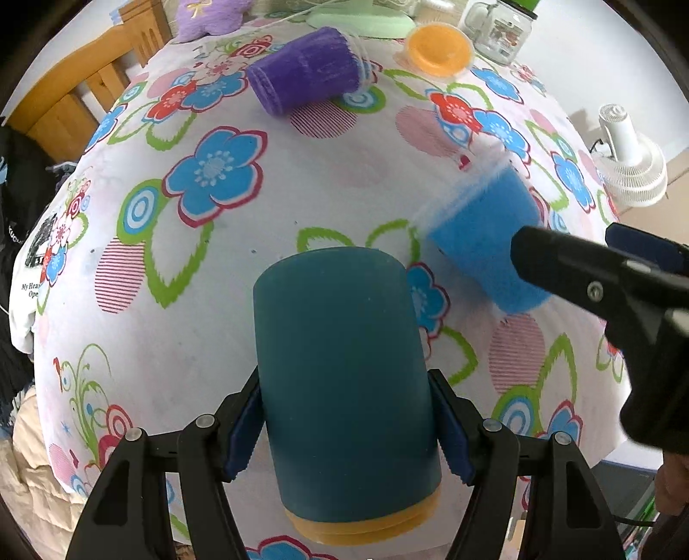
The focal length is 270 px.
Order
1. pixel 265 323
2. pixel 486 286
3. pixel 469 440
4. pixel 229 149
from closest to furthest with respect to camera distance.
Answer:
1. pixel 469 440
2. pixel 265 323
3. pixel 486 286
4. pixel 229 149

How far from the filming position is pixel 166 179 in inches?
6.12

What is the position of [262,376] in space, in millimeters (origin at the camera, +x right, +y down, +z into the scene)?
(-30, 27, 89)

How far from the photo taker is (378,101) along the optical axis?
18.8 centimetres

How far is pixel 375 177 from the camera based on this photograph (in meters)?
0.168

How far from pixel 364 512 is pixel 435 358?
10.1cm

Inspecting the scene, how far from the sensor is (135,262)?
0.142 meters

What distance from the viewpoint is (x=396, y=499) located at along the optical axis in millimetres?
67

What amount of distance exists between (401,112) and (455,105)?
0.072m

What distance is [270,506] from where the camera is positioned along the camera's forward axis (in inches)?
4.74

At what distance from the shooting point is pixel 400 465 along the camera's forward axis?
72 millimetres

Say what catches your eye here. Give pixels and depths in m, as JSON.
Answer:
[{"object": "teal cup", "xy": [344, 379], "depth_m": 0.078}, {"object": "flowered tablecloth", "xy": [215, 267], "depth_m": 0.146}]

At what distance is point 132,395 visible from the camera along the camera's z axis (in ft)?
0.407

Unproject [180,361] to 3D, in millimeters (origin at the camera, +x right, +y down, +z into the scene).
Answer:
(-100, 37, 133)

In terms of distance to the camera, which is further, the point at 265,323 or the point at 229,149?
the point at 229,149

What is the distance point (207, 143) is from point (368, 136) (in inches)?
5.10

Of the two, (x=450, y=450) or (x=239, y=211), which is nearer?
(x=450, y=450)
